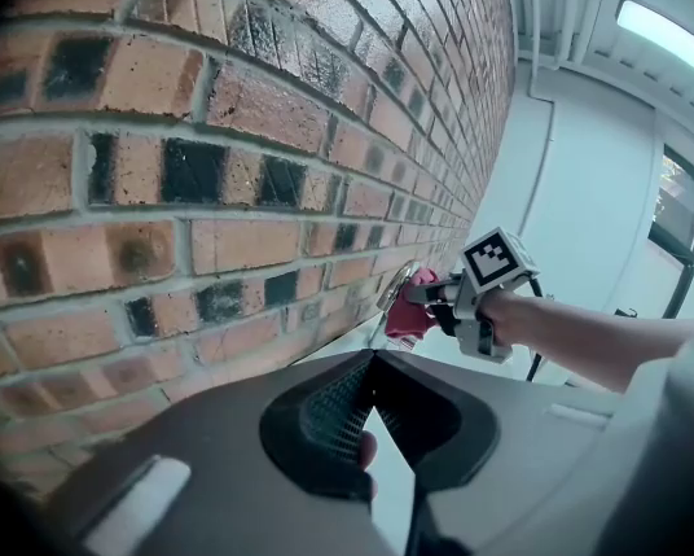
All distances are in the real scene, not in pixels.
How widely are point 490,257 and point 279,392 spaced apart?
237 millimetres

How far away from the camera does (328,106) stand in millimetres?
152

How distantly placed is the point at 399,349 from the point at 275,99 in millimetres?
468

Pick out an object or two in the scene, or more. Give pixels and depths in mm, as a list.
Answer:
- cloth (407,316): 309 mm

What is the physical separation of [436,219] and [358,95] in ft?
1.596

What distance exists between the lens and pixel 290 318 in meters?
0.275

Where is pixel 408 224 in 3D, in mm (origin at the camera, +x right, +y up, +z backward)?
(139, 120, -417)

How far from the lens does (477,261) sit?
0.666 feet

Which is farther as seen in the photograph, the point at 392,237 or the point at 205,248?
the point at 392,237

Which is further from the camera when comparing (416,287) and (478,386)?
(416,287)

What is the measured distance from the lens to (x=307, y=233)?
0.224 metres

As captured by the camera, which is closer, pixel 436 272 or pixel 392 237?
pixel 392 237

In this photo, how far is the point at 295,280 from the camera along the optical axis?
248mm

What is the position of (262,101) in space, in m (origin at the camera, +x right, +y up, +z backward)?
(-0.071, 0.136, -0.115)

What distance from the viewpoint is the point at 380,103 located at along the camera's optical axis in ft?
0.616

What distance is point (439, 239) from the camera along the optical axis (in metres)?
0.694

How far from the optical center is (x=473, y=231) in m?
1.342

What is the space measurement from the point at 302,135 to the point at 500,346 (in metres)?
0.329
